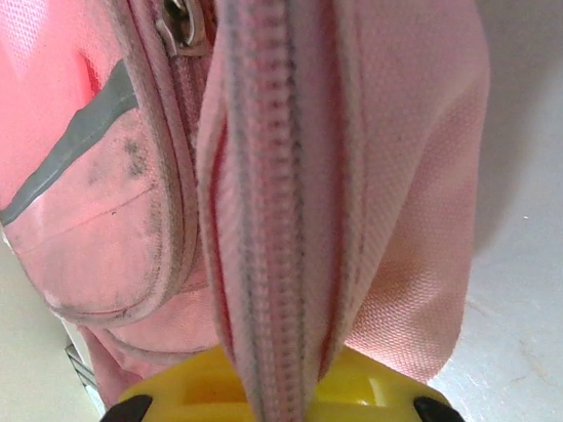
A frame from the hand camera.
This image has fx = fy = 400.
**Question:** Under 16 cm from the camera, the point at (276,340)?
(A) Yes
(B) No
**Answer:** A

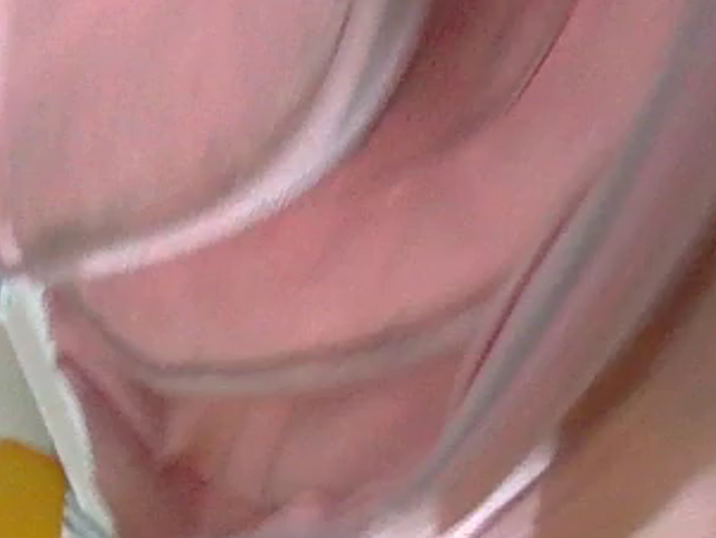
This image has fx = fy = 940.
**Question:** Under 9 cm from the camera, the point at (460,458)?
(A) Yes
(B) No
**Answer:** B

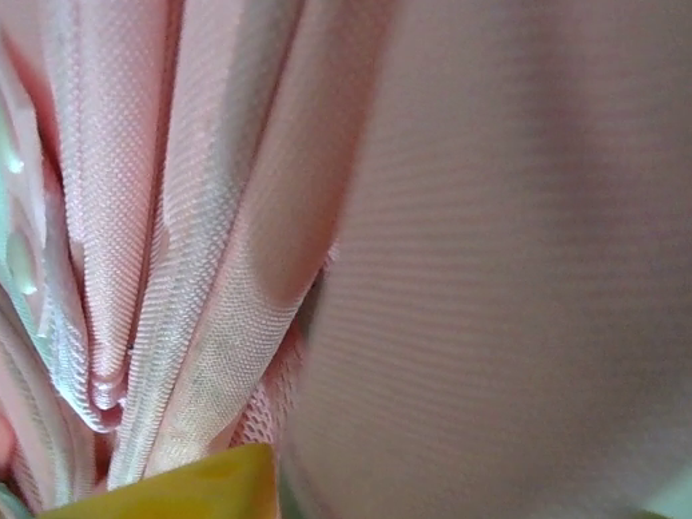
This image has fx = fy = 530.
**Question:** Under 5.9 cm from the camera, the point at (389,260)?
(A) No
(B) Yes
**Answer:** A

